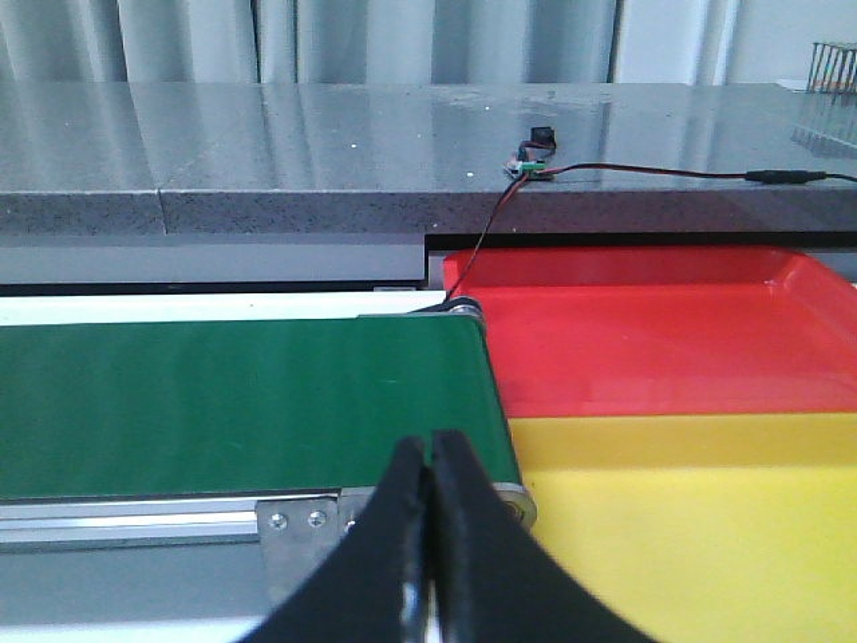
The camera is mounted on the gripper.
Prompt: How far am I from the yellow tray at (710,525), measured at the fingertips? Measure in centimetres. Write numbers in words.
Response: Twenty-eight centimetres.

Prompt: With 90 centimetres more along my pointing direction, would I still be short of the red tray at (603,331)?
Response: Nope.

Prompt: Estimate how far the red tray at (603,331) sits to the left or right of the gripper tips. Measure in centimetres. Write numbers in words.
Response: Right: fourteen centimetres.

